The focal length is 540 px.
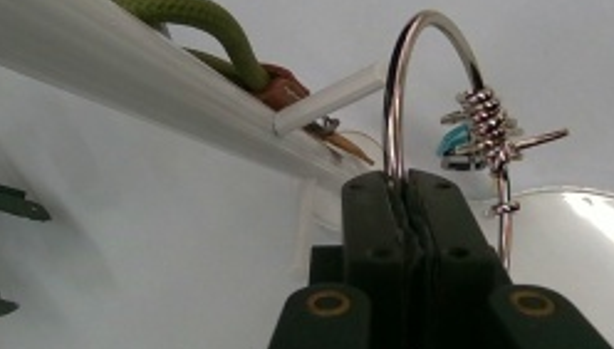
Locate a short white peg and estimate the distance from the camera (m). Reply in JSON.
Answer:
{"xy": [328, 100], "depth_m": 0.157}

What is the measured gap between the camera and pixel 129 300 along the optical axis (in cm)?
35.1

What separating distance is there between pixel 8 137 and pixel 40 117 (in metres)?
0.03

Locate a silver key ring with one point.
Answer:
(397, 75)

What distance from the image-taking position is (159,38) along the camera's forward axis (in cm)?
12.1

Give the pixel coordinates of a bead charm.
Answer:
[481,122]

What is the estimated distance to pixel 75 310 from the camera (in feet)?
1.19

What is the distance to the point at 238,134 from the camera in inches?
6.36

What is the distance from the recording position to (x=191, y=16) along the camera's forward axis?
0.13 m

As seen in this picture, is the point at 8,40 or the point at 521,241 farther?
the point at 521,241

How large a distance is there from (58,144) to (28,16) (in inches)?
12.72

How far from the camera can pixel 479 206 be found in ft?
0.92

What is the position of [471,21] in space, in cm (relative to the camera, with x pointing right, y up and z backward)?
(9.4, 8.7, -29.9)

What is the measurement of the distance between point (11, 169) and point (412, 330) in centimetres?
38.2

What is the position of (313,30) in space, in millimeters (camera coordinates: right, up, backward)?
(4, 88, -331)

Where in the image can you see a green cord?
(191, 21)

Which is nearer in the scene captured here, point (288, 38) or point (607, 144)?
point (607, 144)

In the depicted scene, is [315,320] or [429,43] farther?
[429,43]

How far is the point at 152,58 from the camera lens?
0.12 meters

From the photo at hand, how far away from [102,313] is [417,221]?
311 mm

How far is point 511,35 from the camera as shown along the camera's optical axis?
0.955ft
